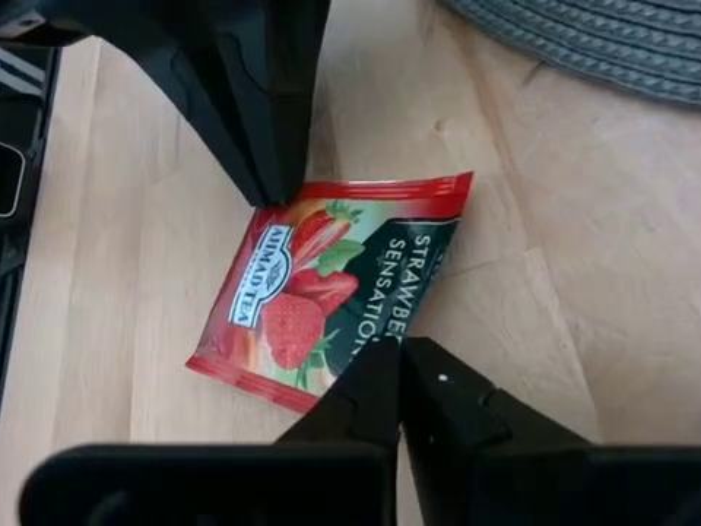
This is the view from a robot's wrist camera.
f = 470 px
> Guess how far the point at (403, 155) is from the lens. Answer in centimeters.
Its depth is about 13.2 centimeters.
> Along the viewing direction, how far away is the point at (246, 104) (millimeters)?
About 135 millimeters.
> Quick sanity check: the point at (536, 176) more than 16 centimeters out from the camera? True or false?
False
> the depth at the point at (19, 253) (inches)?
9.3 inches, roughly.
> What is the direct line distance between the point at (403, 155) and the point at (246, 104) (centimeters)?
Estimated: 4.7 centimeters.
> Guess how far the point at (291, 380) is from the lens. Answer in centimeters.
Maybe 12.5 centimeters.
